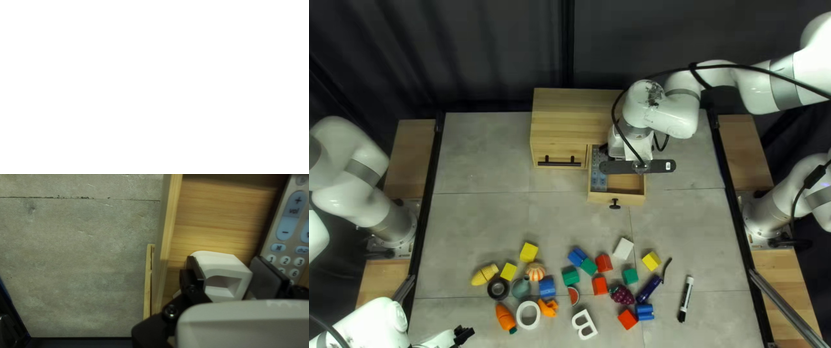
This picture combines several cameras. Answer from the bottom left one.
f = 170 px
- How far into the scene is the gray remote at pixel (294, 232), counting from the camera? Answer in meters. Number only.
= 0.154
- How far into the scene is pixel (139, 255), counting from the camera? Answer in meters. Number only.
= 0.289
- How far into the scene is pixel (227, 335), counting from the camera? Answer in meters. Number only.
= 0.066
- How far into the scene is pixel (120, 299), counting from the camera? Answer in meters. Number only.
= 0.339
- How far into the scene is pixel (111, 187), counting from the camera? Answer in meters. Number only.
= 0.234
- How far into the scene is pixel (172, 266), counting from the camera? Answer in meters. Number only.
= 0.194
